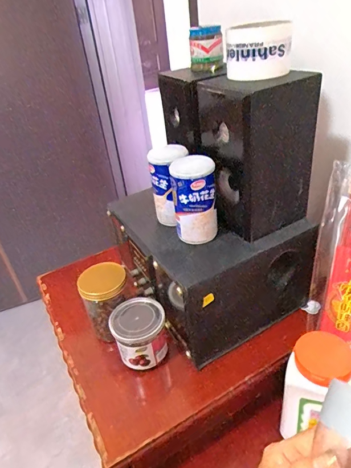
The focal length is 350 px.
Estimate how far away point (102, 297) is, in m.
0.567
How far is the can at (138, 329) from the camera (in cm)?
56.6
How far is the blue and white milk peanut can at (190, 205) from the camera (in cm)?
53.3
